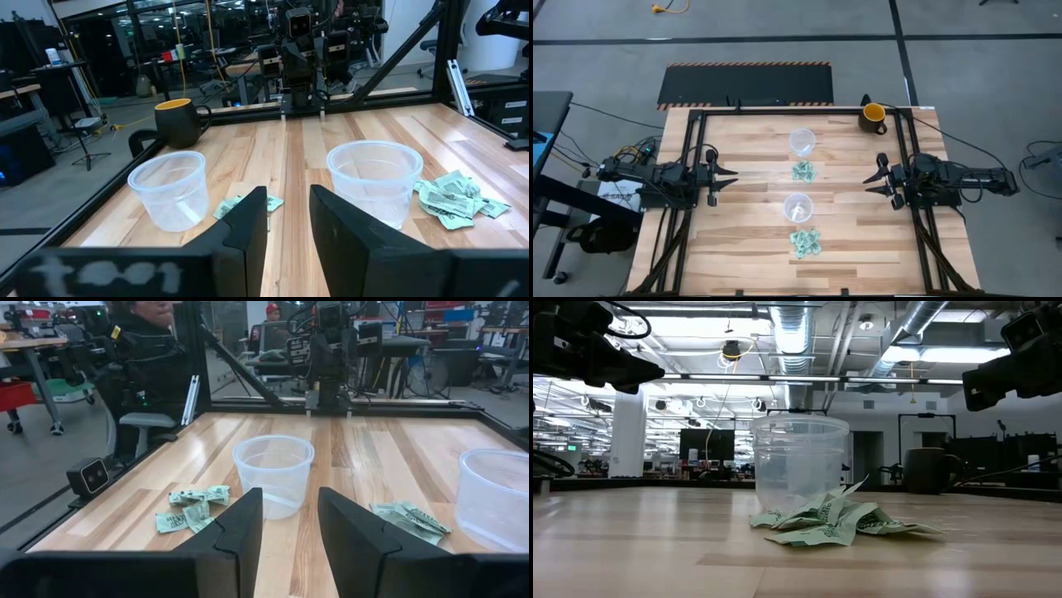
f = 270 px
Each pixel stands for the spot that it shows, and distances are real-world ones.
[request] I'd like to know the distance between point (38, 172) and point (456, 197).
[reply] ~3.91 meters.
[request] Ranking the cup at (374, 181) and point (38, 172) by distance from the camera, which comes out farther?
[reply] Point (38, 172).
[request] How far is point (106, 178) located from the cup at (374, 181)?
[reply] ~2.94 meters.
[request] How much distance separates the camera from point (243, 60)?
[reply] ~2.04 meters.
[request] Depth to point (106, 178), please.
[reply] ~2.65 meters.
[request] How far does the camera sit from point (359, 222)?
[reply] ~0.07 meters.
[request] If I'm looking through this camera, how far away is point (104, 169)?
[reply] ~2.86 meters.
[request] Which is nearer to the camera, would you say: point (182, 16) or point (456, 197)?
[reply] Point (456, 197).
